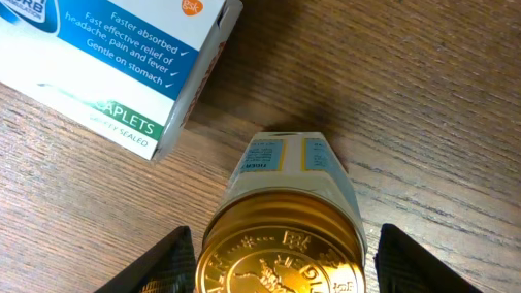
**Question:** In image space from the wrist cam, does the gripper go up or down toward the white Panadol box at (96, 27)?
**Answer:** The gripper, to aim squarely at the white Panadol box, must move in the image up.

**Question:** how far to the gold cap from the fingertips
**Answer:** The separation between the fingertips and the gold cap measures 0.025m.

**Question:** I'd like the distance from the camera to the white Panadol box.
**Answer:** The range from the camera to the white Panadol box is 0.080m.

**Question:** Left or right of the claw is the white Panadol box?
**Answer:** Compared with the jaws, the white Panadol box is off to the left.

